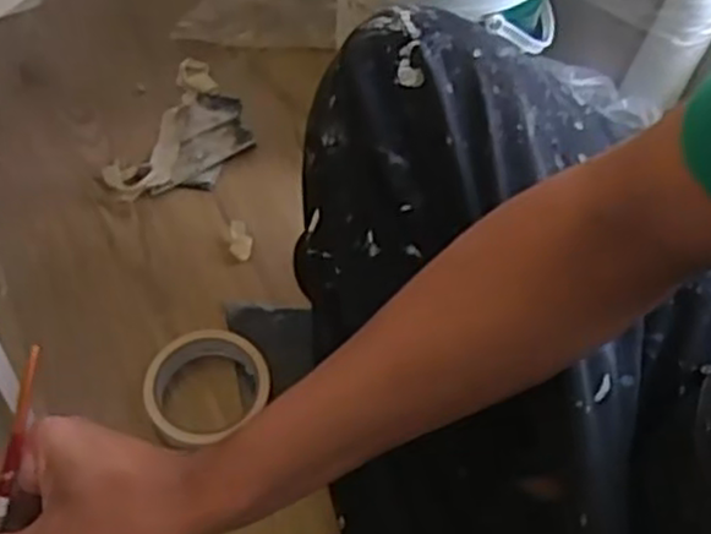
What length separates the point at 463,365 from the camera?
1.352ft

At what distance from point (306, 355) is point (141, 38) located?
395 millimetres

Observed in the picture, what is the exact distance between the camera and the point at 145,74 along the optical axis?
2.781 ft

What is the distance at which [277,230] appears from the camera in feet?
2.465

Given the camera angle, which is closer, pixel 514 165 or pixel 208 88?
pixel 514 165

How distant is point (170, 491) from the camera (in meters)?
0.403

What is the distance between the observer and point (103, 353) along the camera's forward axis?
66.4 centimetres

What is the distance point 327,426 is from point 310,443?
1.2 cm

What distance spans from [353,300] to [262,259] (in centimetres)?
19.8

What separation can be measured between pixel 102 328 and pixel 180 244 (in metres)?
0.108

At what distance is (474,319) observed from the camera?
1.332ft

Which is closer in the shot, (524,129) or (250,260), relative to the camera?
(524,129)

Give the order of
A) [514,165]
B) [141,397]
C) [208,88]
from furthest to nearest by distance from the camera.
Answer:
[208,88], [141,397], [514,165]

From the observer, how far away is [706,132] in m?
0.331

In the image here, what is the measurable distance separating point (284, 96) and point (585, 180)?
0.499 metres

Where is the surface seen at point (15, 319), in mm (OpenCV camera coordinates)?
(-278, 42, 669)

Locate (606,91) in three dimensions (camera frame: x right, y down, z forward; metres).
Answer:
(0.213, -0.150, 0.750)

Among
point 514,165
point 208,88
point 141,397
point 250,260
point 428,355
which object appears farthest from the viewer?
point 208,88

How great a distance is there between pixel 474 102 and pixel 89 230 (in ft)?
1.285

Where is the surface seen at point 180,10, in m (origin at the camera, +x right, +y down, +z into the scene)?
(-0.183, -0.267, 0.874)

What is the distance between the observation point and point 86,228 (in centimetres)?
75.6

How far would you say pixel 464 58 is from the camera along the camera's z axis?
1.770ft

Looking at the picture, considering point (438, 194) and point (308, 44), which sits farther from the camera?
point (308, 44)
